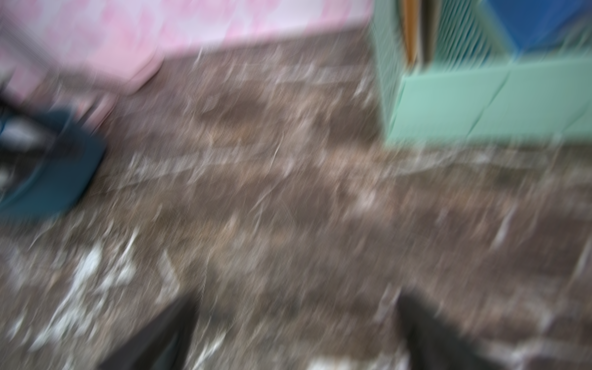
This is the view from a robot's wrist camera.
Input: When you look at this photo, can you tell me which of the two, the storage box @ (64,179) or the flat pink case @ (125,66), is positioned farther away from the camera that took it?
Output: the flat pink case
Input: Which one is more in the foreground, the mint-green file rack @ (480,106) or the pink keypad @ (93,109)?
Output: the mint-green file rack
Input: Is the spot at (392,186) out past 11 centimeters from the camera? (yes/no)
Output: yes
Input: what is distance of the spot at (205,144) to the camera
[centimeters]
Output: 31.7 centimeters
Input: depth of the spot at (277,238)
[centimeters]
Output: 22.7 centimeters
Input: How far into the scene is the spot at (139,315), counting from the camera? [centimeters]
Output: 21.7 centimeters
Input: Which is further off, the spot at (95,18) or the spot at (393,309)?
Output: the spot at (95,18)
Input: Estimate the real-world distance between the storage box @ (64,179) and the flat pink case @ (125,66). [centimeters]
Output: 27.5 centimeters
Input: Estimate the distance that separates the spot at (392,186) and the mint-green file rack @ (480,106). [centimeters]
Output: 10.3 centimeters
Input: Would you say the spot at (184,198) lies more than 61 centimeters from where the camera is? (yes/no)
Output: no
